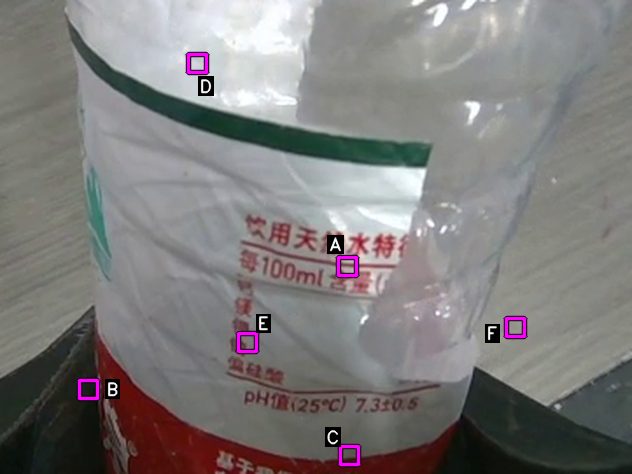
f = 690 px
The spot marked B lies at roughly 0.097 m from the camera.
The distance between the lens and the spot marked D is 0.062 m.
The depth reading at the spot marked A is 0.062 m.
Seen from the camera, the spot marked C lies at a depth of 0.075 m.
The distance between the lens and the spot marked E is 0.067 m.
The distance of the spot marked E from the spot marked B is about 0.042 m.
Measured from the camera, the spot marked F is 0.347 m away.
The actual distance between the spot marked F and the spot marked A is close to 0.304 m.
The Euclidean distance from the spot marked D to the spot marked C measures 0.044 m.
